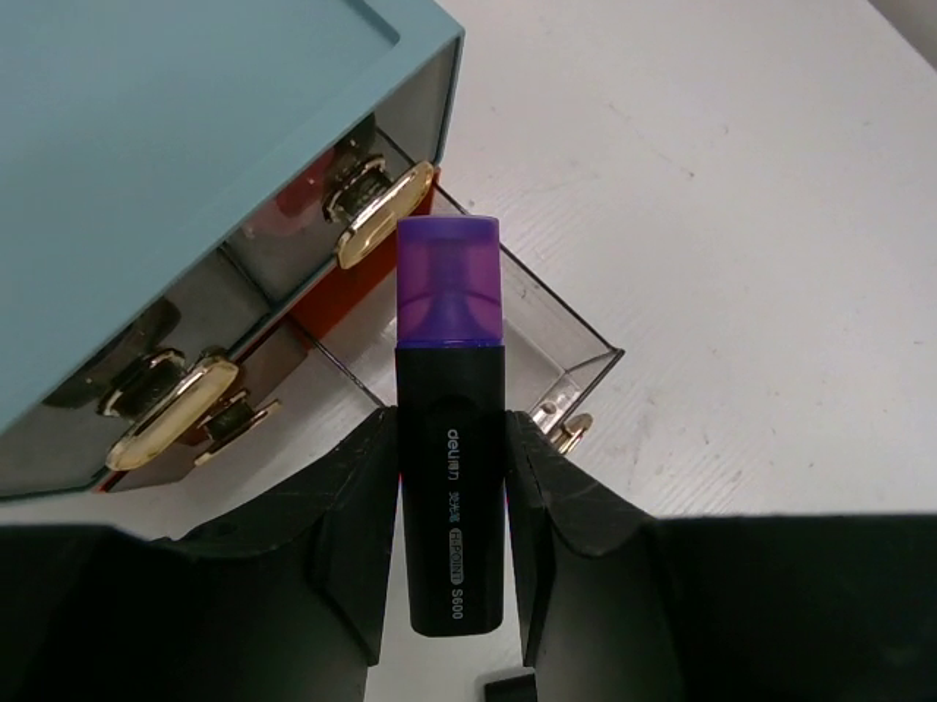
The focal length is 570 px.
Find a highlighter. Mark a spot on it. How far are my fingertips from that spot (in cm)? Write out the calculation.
Where the fingertips would meet: pixel (450, 422), depth ≈ 14.9 cm
Highlighter: pixel (450, 328), depth ≈ 13.4 cm
Ahead = object depth - fingertip depth = 13.4 - 14.9 = -1.5 cm
Right of the fingertips ≈ 0.1 cm
Down from the fingertips ≈ -2.4 cm
Total distance = √(ahead² + right² + down²) = √((-1.5)² + 0.1² + (-2.4)²) = 2.8 cm
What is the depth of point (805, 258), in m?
0.312
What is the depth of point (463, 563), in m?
0.133
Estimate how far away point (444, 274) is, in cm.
13.5
